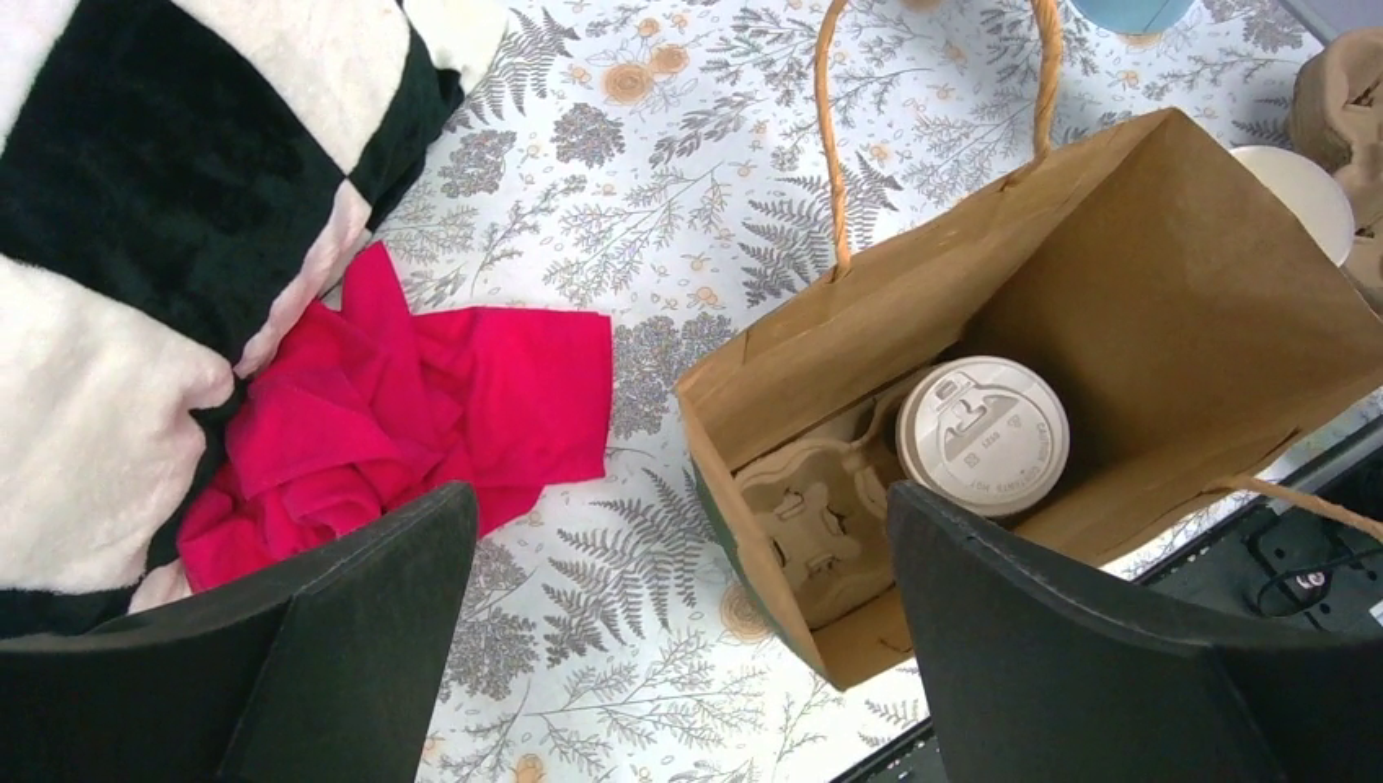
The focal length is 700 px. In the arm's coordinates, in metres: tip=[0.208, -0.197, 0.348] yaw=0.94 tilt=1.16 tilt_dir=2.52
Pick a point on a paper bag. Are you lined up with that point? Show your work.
Paper bag: pixel (1126, 269)
Going straight down, the gripper lands at: (697, 569)
Error right in the picture ≈ 0.190 m
Error up in the picture ≈ 0.118 m
Picture right, in the arm's axes = (cos(yaw), sin(yaw)) = (cos(0.94), sin(0.94)) = (0.590, 0.808)
Picture up, in the arm's axes = (-sin(yaw), cos(yaw)) = (-0.808, 0.590)
Move = error right × picture right + error up × picture up = 0.190 × (0.590, 0.808) + 0.118 × (-0.808, 0.590) = (0.017, 0.223) m
Goal = tip + move = (0.208, -0.197) + (0.017, 0.223) = (0.225, 0.026) m
Length of the move = √(0.017² + 0.223²) = 0.224 m
Lined up (within 0.02 m)? 0.224 ≥ 0.02, so no
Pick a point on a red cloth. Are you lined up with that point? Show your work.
Red cloth: pixel (400, 403)
Going straight down, the gripper lands at: (697, 569)
Error right in the picture ≈ -0.200 m
Error up in the picture ≈ 0.106 m
Picture right, in the arm's axes = (cos(yaw), sin(yaw)) = (cos(0.94), sin(0.94)) = (0.590, 0.808)
Picture up, in the arm's axes = (-sin(yaw), cos(yaw)) = (-0.808, 0.590)
Move = error right × picture right + error up × picture up = -0.200 × (0.590, 0.808) + 0.106 × (-0.808, 0.590) = (-0.204, -0.099) m
Goal = tip + move = (0.208, -0.197) + (-0.204, -0.099) = (0.004, -0.296) m
Length of the move = √((-0.204)² + (-0.099)²) = 0.227 m
Lined up (within 0.02 m)? 0.227 ≥ 0.02, so no
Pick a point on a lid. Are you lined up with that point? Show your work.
Lid: pixel (982, 420)
Going straight down, the gripper lands at: (697, 569)
Error right in the picture ≈ 0.154 m
Error up in the picture ≈ 0.072 m
Picture right, in the arm's axes = (cos(yaw), sin(yaw)) = (cos(0.94), sin(0.94)) = (0.590, 0.808)
Picture up, in the arm's axes = (-sin(yaw), cos(yaw)) = (-0.808, 0.590)
Move = error right × picture right + error up × picture up = 0.154 × (0.590, 0.808) + 0.072 × (-0.808, 0.590) = (0.033, 0.167) m
Goal = tip + move = (0.208, -0.197) + (0.033, 0.167) = (0.241, -0.030) m
Length of the move = √(0.033² + 0.167²) = 0.170 m
Lined up (within 0.02 m)? 0.170 ≥ 0.02, so no
